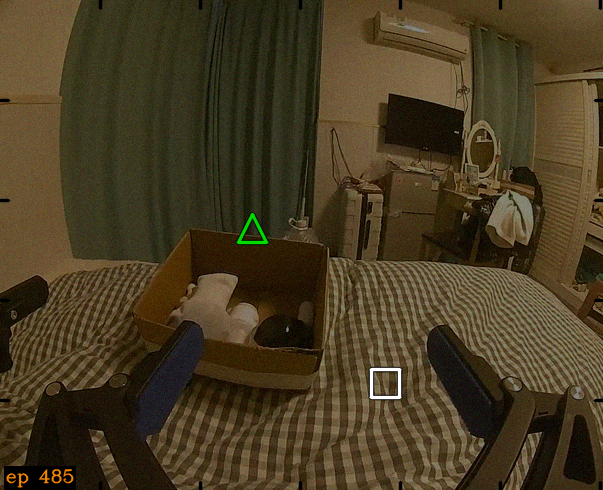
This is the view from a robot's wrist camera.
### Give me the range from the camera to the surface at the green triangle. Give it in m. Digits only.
2.24

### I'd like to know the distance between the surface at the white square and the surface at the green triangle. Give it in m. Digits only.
2.03

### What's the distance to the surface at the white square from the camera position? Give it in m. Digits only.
0.29

